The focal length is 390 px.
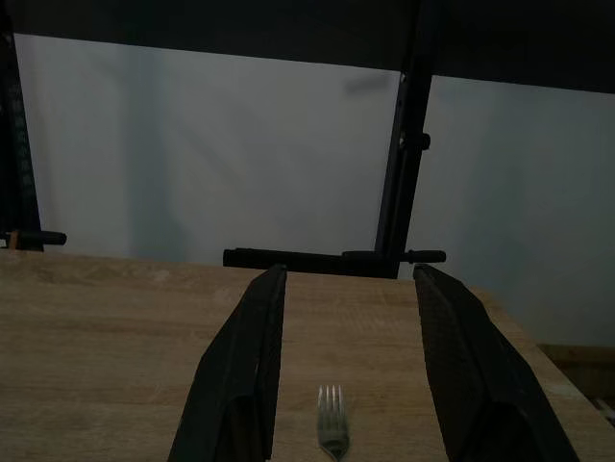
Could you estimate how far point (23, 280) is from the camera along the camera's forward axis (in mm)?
444

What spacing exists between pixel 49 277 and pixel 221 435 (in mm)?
493

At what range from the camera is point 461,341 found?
77 millimetres

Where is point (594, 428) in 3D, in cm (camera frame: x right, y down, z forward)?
(23.6, 16.7, 31.6)

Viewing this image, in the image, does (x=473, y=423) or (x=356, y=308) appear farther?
(x=356, y=308)

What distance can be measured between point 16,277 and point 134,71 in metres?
0.612

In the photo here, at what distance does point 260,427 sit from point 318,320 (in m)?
0.358

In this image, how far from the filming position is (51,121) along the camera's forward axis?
919mm

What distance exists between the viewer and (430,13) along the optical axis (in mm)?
728

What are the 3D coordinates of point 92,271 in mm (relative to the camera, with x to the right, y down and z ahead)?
(-268, 57, 476)

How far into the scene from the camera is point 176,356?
1.147 ft

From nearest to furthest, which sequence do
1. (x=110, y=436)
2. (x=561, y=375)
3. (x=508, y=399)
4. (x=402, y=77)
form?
(x=508, y=399)
(x=110, y=436)
(x=561, y=375)
(x=402, y=77)

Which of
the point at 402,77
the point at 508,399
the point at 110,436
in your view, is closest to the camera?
the point at 508,399

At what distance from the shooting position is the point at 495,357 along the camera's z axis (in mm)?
72

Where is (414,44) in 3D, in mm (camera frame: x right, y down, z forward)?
(207, -353, 745)

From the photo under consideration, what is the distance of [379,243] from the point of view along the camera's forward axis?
895 millimetres

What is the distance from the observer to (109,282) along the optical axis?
0.458 m

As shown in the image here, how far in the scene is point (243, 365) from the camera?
0.225 feet

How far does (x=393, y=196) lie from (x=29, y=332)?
67.0 centimetres

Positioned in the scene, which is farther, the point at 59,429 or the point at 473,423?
the point at 59,429

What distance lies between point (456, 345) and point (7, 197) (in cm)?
94.9

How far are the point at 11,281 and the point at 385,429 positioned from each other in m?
0.437

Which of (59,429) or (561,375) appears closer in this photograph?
(59,429)
